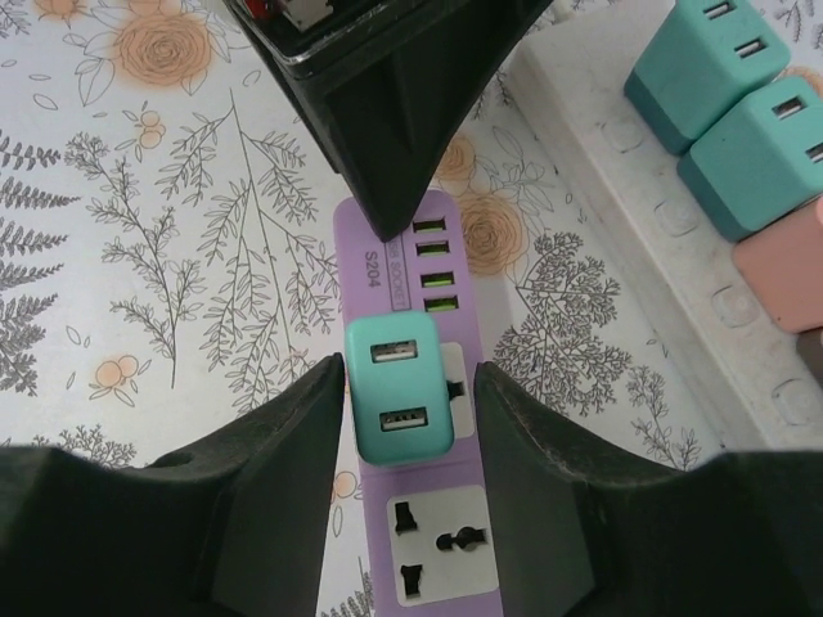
true distance the white power strip at pixel (x=741, y=366) to the purple power strip at pixel (x=381, y=273):
14.2 cm
the teal USB charger plug at pixel (x=401, y=408) width, estimated:
2.5 cm
the teal USB charger plug at pixel (x=401, y=408) size along longest axis:
3.9 cm
depth to the white power strip at pixel (x=741, y=366):
19.3 cm
the purple power strip at pixel (x=381, y=273) camera range:
18.8 cm
